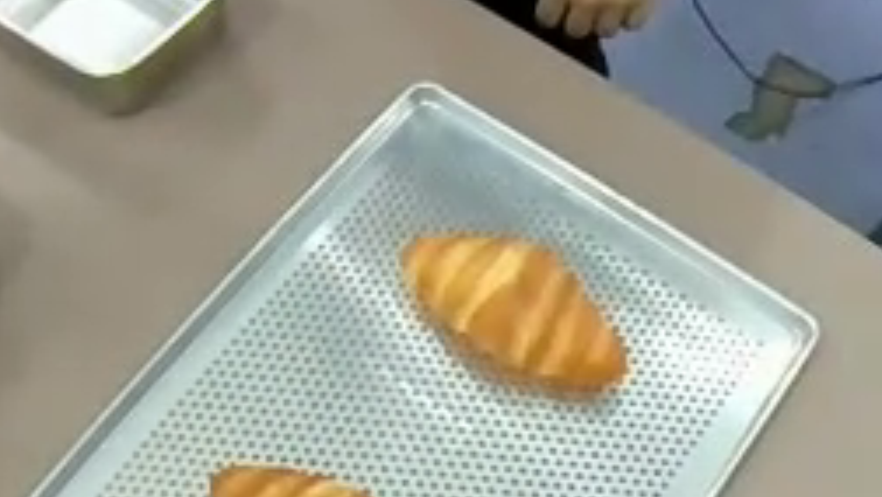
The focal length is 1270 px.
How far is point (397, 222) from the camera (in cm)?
76.8
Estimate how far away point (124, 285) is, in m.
0.73
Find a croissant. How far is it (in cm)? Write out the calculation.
Location: (505, 295)
Endpoints: (443, 235), (599, 391)
Size in the image = sqrt((599 - 443)^2 + (391 - 235)^2) = 221 px
True size ≈ 12.6 cm
Depth = focal length * true size / size in the image = 1270 * 12.6 / 221 = 72.4 cm
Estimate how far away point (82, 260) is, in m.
0.73
